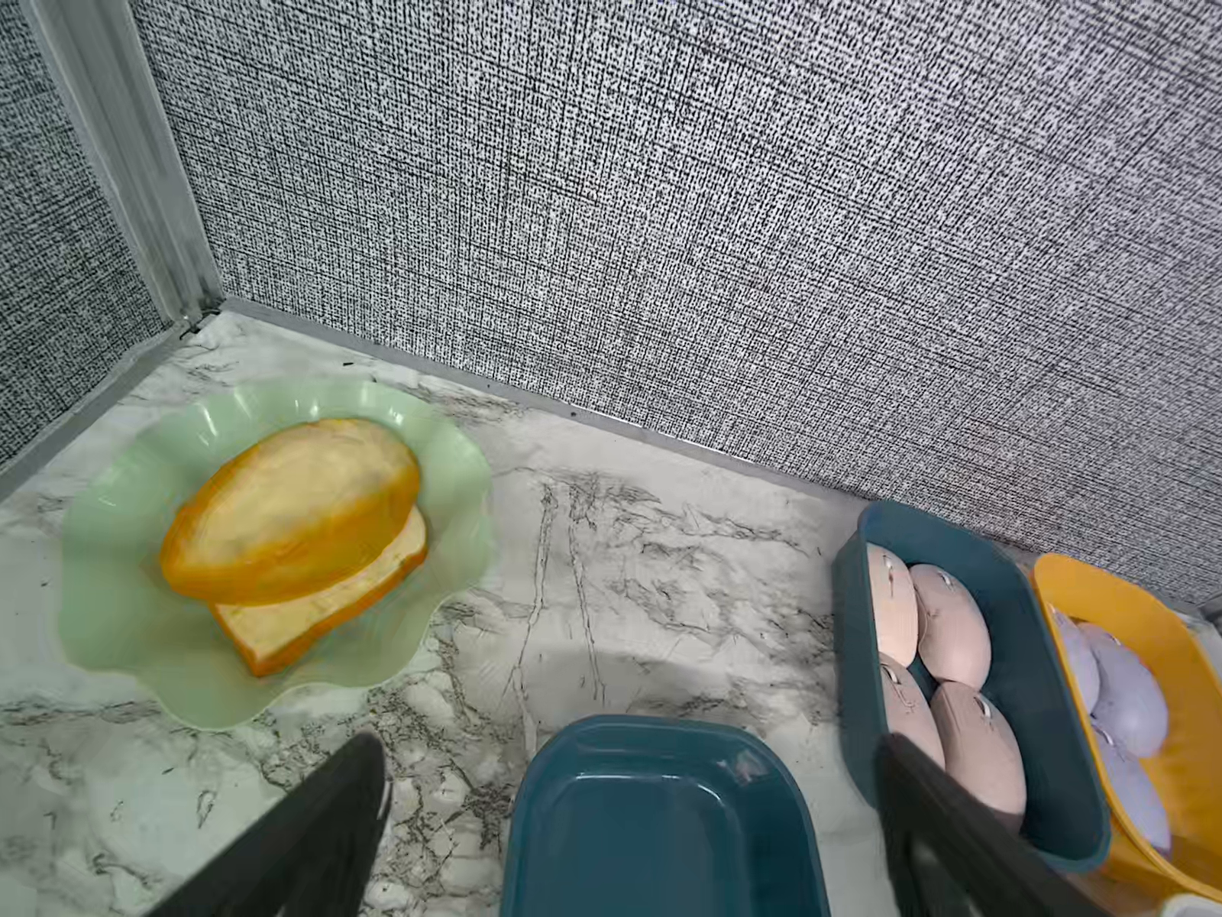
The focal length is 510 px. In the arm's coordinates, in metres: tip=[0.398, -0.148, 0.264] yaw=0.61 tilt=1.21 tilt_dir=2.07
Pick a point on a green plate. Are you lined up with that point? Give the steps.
Green plate: pixel (131, 628)
Going straight down, the gripper lands at: (486, 884)
Error right in the picture ≈ -0.201 m
Error up in the picture ≈ 0.094 m
Picture right, in the arm's axes = (cos(yaw), sin(yaw)) = (cos(0.61), sin(0.61)) = (0.820, 0.573)
Picture up, in the arm's axes = (-sin(yaw), cos(yaw)) = (-0.573, 0.820)
Move = error right * picture right + error up * picture up = -0.201 * (0.820, 0.573) + 0.094 * (-0.573, 0.820) = (-0.219, -0.038) m
Goal = tip + move = (0.398, -0.148) + (-0.219, -0.038) = (0.179, -0.186) m
Length of the move = sqrt((-0.219)^2 + (-0.038)^2) = 0.222 m
Lined up (within 0.02 m)? 0.222 >= 0.02, so no
